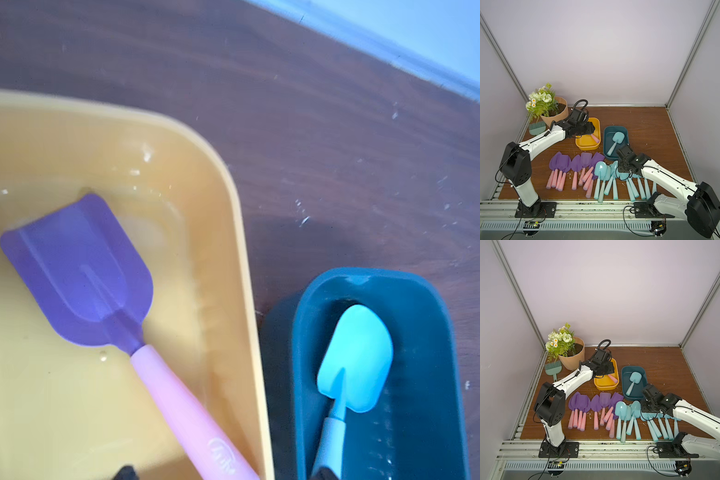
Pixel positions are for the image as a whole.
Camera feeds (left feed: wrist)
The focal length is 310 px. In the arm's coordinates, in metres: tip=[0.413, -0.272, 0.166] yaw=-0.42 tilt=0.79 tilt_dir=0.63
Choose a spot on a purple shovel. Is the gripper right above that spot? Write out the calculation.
Purple shovel: pixel (85, 278)
Spot straight below the gripper: (133, 399)
Error right in the picture: about -0.037 m
Error up in the picture: about 0.071 m
Picture right, in the arm's axes = (cos(yaw), sin(yaw)) = (cos(-0.42), sin(-0.42)) = (0.913, -0.408)
Picture up, in the arm's axes = (-sin(yaw), cos(yaw)) = (0.408, 0.913)
Move = error right * picture right + error up * picture up = -0.037 * (0.913, -0.408) + 0.071 * (0.408, 0.913) = (-0.005, 0.080) m
Goal = tip + move = (0.413, -0.272) + (-0.005, 0.080) = (0.408, -0.192) m
Length of the move = sqrt((-0.005)^2 + 0.080^2) = 0.080 m
Lined up (within 0.02 m)? 0.080 >= 0.02, so no
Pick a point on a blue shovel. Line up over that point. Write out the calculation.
Blue shovel: pixel (359, 360)
Spot straight below the gripper: (133, 399)
Error right in the picture: about 0.195 m
Error up in the picture: about 0.021 m
Picture right, in the arm's axes = (cos(yaw), sin(yaw)) = (cos(-0.42), sin(-0.42)) = (0.913, -0.408)
Picture up, in the arm's axes = (-sin(yaw), cos(yaw)) = (0.408, 0.913)
Move = error right * picture right + error up * picture up = 0.195 * (0.913, -0.408) + 0.021 * (0.408, 0.913) = (0.187, -0.060) m
Goal = tip + move = (0.413, -0.272) + (0.187, -0.060) = (0.600, -0.332) m
Length of the move = sqrt(0.187^2 + (-0.060)^2) = 0.196 m
Lined up before the move (within 0.02 m)? 0.196 >= 0.02, so no
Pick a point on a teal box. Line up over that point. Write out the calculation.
Teal box: pixel (451, 354)
Spot straight below the gripper: (133, 399)
Error right in the picture: about 0.246 m
Error up in the picture: about 0.026 m
Picture right, in the arm's axes = (cos(yaw), sin(yaw)) = (cos(-0.42), sin(-0.42)) = (0.913, -0.408)
Picture up, in the arm's axes = (-sin(yaw), cos(yaw)) = (0.408, 0.913)
Move = error right * picture right + error up * picture up = 0.246 * (0.913, -0.408) + 0.026 * (0.408, 0.913) = (0.235, -0.077) m
Goal = tip + move = (0.413, -0.272) + (0.235, -0.077) = (0.648, -0.349) m
Length of the move = sqrt(0.235^2 + (-0.077)^2) = 0.247 m
Lined up before the move (within 0.02 m)? 0.247 >= 0.02, so no
